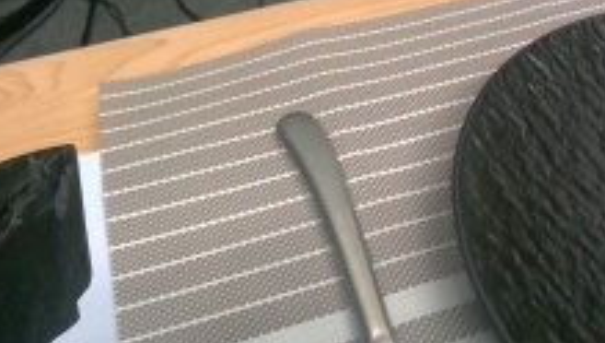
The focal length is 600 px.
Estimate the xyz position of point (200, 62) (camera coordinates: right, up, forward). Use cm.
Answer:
(-5.4, 5.8, 31.8)

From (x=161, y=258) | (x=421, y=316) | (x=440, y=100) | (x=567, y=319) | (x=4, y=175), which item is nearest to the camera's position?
(x=4, y=175)

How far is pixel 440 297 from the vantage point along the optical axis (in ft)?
0.69

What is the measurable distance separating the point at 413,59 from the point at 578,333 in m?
0.15

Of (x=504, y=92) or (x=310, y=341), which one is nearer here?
(x=310, y=341)

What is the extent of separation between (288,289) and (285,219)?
2.9 centimetres

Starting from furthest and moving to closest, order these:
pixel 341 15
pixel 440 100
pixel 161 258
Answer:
pixel 341 15
pixel 440 100
pixel 161 258

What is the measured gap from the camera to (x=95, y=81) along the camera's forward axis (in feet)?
1.05

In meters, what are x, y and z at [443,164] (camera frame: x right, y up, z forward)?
(0.058, 0.003, 0.245)

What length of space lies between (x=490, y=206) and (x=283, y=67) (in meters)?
0.13

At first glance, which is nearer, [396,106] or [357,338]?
[357,338]

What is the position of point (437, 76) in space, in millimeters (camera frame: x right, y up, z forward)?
(63, 44, 275)

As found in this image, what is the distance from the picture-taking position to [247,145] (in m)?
0.26

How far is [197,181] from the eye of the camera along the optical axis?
24.9 centimetres

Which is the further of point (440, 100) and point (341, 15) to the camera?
point (341, 15)

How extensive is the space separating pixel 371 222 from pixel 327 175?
0.088ft

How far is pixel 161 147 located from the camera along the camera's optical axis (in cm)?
26.2

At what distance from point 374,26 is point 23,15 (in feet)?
3.89

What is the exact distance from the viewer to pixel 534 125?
0.755ft

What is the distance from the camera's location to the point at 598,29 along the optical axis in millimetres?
251

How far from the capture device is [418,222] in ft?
0.75

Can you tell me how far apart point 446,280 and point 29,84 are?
0.24m

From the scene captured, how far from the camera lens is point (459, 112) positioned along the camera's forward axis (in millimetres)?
260
